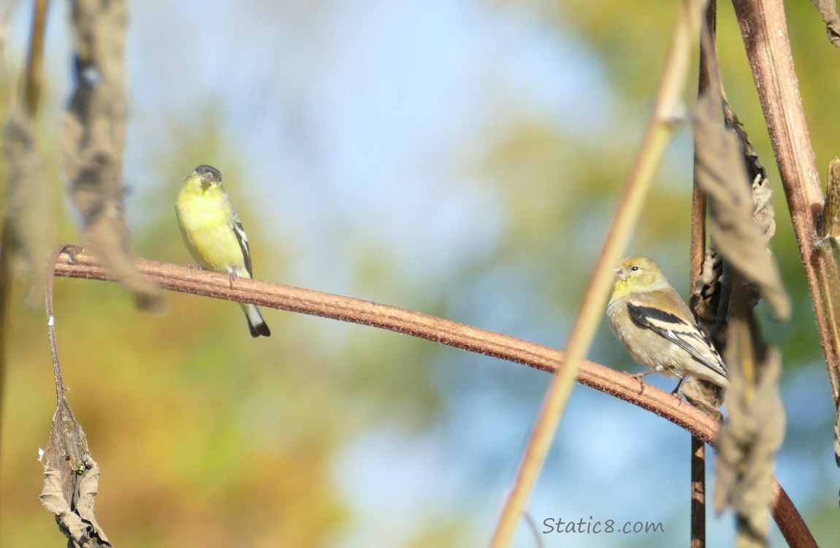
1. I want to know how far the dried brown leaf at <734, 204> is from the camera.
58.7cm.
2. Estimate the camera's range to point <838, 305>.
65.4cm.
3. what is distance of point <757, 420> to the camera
59.7cm.
